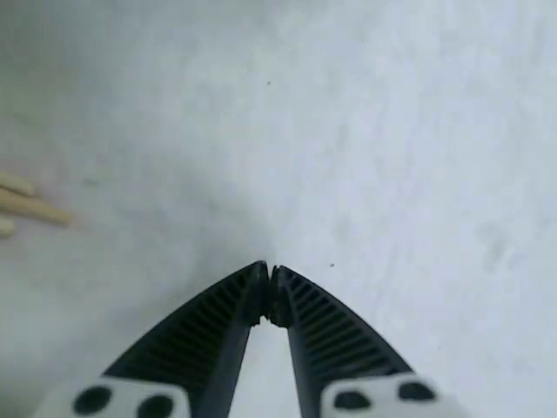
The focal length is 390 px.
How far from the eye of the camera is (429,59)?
0.14 metres

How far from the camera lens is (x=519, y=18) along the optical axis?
142 mm

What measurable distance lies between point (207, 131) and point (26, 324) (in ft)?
0.27

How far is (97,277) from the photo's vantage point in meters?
0.12

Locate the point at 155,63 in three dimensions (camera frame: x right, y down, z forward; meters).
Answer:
(-0.040, -0.045, 0.120)

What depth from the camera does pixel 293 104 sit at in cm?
13.0

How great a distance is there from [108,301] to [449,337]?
0.414 feet

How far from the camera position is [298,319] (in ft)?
0.33

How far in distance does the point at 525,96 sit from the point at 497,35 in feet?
0.08

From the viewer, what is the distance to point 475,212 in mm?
149

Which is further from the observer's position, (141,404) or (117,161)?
(117,161)

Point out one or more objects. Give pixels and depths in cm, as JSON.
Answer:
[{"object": "white table", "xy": [392, 131], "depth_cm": 13.8}]

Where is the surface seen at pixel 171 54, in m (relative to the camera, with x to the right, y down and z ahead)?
(-0.036, -0.048, 0.121)

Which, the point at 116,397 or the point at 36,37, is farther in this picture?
the point at 36,37

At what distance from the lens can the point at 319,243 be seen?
13.7cm

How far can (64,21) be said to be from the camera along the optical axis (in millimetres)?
114

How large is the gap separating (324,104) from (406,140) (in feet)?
0.11
